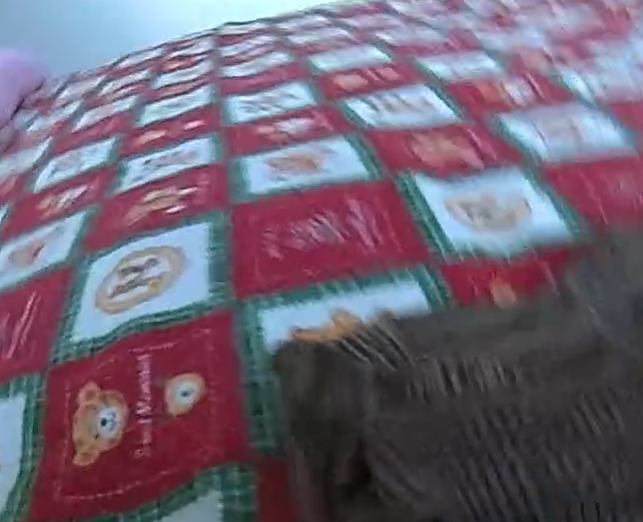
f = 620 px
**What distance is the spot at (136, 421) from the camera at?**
21.2cm, roughly.

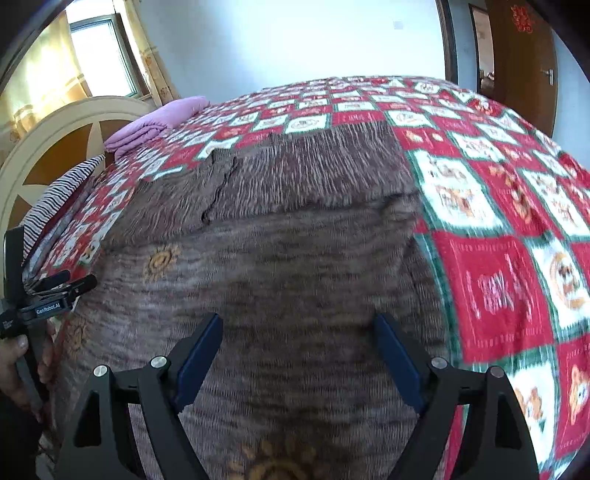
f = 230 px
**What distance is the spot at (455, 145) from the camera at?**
24.4cm, roughly.

